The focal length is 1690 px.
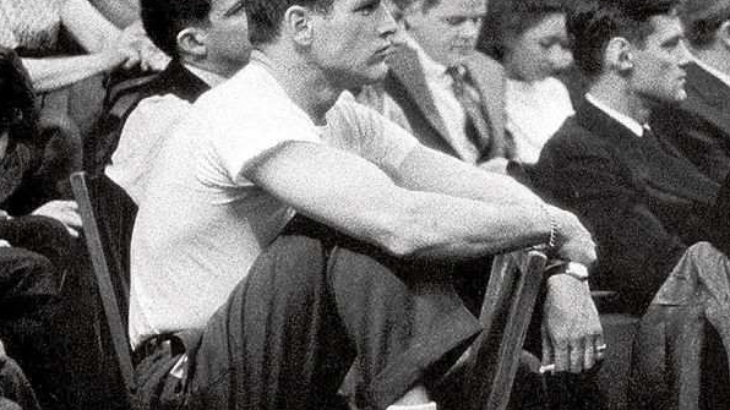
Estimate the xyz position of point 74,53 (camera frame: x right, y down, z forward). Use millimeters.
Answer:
(-657, -344, 3857)

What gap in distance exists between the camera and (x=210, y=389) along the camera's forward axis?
263cm

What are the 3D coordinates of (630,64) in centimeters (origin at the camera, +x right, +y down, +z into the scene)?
(57, -30, 360)

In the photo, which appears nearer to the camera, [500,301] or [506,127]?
[500,301]

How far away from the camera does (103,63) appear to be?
12.1 feet

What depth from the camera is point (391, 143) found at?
304 centimetres

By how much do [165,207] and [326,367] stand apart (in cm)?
41

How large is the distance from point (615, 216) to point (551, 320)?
650mm

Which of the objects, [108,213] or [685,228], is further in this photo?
[685,228]

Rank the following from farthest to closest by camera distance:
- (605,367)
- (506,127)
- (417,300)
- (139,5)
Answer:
(506,127) > (139,5) > (605,367) > (417,300)

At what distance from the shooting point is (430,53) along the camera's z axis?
14.8 ft

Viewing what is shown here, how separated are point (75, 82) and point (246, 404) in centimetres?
127

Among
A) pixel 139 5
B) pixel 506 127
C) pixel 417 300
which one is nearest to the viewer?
pixel 417 300

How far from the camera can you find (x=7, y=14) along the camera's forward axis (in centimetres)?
371

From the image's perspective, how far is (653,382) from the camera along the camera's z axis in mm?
2818

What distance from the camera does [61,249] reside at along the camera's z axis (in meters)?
3.25

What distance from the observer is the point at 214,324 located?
263 cm

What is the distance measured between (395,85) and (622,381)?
1364mm

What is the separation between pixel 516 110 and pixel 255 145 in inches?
82.1

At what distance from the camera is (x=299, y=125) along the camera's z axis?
8.77 feet

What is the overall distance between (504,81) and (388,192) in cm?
214

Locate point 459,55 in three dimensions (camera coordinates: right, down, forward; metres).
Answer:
(0.26, -0.40, 4.55)

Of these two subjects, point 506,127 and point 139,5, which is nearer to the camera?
point 139,5
